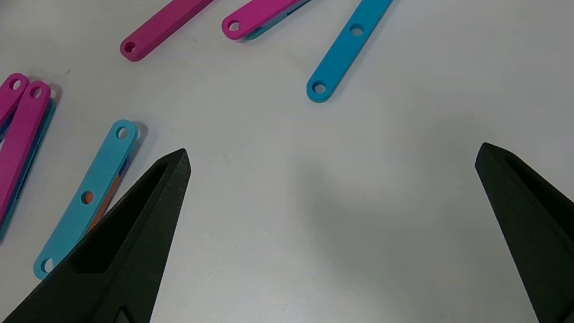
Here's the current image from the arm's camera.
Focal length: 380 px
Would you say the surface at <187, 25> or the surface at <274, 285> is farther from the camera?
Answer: the surface at <187, 25>
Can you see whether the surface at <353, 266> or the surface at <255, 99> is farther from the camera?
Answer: the surface at <255, 99>
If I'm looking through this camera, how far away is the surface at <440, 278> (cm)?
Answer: 21.9 centimeters
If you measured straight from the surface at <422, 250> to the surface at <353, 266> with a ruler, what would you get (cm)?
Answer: 4.4 centimeters
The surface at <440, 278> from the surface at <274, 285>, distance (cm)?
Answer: 10.2 centimeters
